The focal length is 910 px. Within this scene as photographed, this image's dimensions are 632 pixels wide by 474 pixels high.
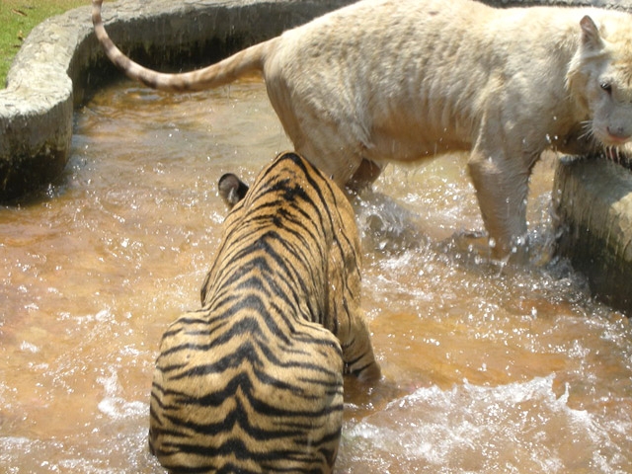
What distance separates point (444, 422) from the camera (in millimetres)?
3924

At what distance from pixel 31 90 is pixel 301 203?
11.1 feet

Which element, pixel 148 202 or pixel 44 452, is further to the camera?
pixel 148 202

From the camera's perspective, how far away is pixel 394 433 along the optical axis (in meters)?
3.83

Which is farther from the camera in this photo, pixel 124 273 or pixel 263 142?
pixel 263 142

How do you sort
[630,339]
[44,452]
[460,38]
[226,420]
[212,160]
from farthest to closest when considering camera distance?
[212,160], [460,38], [630,339], [44,452], [226,420]

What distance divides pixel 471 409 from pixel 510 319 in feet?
3.42

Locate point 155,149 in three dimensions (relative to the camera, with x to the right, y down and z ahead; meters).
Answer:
(-1.28, -0.70, 7.31)

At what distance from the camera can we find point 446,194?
6.84 metres

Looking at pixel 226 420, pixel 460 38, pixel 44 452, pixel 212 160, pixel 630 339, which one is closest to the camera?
pixel 226 420

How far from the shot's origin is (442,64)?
18.1 ft

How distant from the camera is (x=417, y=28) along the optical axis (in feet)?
18.4

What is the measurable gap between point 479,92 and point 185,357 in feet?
10.2

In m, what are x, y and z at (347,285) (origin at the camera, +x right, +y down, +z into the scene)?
(0.13, 0.20, 3.73)

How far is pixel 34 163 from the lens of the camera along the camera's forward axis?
20.1 feet

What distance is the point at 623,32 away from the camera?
4849 mm

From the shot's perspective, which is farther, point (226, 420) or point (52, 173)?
point (52, 173)

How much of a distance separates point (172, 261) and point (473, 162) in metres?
1.89

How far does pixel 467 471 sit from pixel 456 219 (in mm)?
3044

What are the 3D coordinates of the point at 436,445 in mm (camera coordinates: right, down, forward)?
(501, 866, 3752)

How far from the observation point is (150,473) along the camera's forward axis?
11.2 ft

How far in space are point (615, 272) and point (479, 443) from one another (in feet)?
5.40

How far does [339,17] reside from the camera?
18.9 ft
